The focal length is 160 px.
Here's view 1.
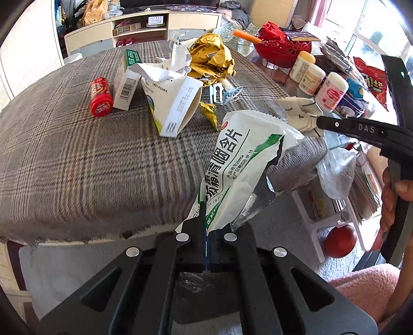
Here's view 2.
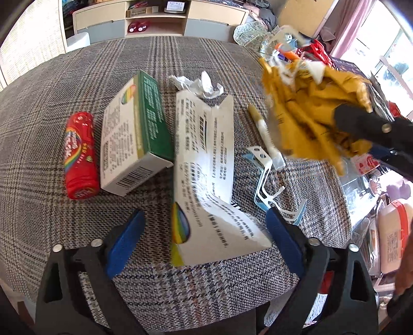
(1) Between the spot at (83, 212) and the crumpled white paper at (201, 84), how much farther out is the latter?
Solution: Around 7.4 cm
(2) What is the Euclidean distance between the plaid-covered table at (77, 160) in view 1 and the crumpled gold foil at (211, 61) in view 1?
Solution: Around 21.0 cm
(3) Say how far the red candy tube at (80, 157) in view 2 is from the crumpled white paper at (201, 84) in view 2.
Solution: Around 16.1 cm
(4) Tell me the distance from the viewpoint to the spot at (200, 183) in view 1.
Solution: Around 16.0 cm
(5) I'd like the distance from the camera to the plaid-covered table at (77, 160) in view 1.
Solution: Around 14.8 cm
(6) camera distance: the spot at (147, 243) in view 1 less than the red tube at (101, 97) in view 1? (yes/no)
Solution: No
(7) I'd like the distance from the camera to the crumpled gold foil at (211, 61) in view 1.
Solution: Around 17.1 cm
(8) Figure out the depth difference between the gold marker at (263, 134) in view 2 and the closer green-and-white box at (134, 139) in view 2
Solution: Around 9.7 cm
